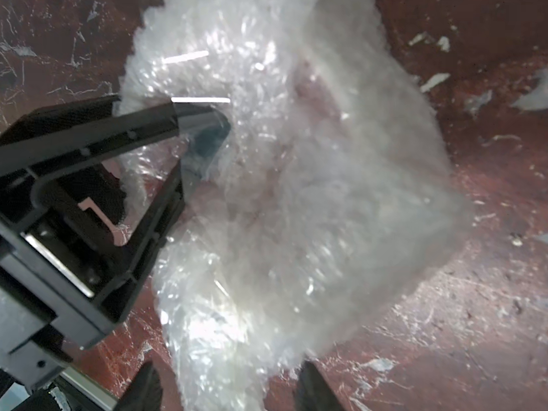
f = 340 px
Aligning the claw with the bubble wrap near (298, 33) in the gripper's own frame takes 2 centimetres right and 8 centimetres up.
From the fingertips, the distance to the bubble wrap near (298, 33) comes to 9 centimetres.
